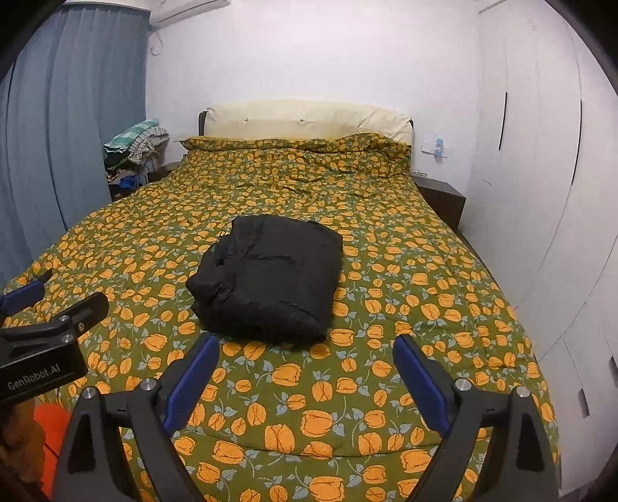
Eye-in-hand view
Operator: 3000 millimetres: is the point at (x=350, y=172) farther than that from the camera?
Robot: no
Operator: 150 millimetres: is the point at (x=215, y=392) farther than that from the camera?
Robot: yes
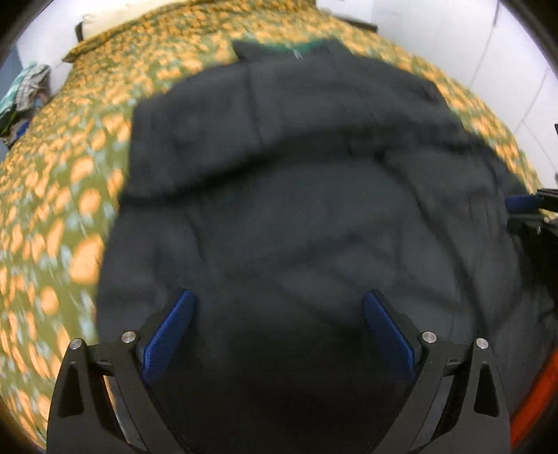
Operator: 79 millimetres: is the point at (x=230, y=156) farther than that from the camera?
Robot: yes
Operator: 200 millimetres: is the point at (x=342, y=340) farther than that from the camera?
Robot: no
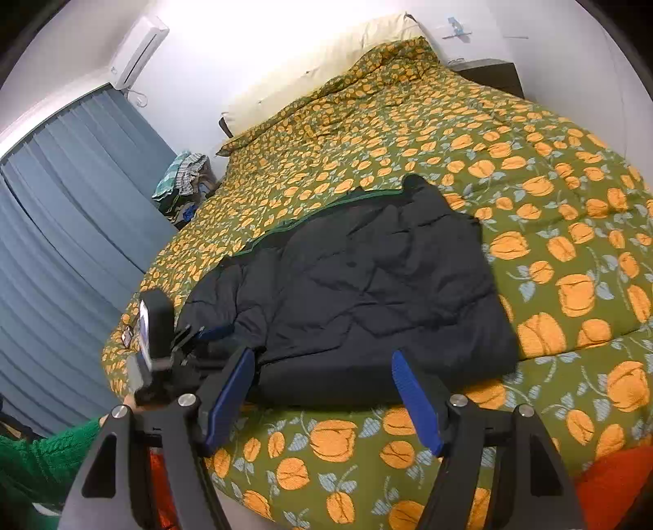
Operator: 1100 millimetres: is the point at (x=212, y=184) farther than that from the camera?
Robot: yes
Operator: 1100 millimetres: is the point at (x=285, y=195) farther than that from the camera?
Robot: no
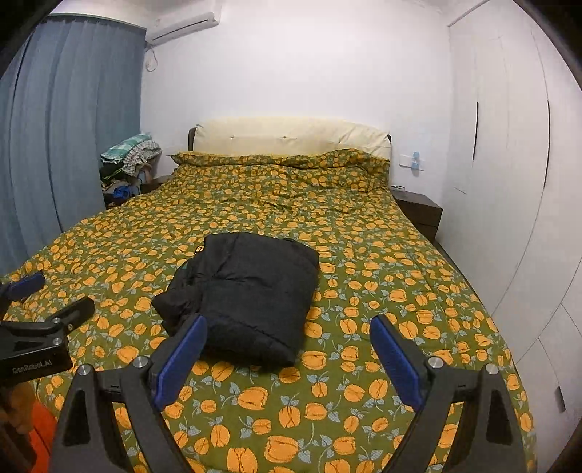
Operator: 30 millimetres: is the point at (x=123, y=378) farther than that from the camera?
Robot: yes
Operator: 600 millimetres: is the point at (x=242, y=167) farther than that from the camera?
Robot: yes
